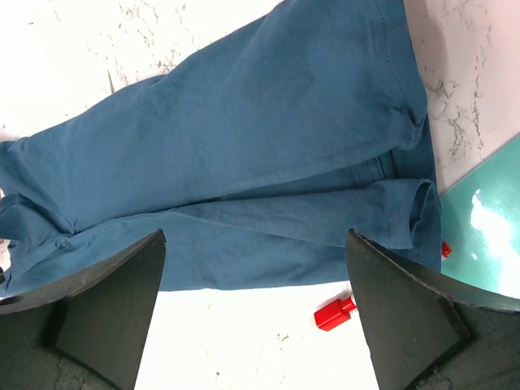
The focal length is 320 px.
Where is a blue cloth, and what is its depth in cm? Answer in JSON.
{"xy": [282, 140], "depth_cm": 24.2}
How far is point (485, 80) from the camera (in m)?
0.174
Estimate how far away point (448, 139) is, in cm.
18.7
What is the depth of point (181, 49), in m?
0.289
